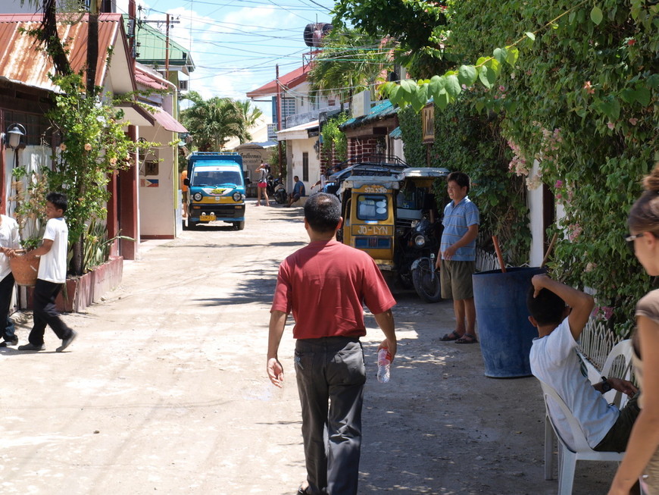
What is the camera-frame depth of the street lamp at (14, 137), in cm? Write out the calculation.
Opposite edges: (15, 123), (15, 149)
Real span across the view ≈ 31.2 cm
Apparent span = 149 - 123 = 26 px
Focal length ≈ 840 px
Depth = focal length × real span / apparent span = 840 × 31.2 / 26 = 1008.0 cm
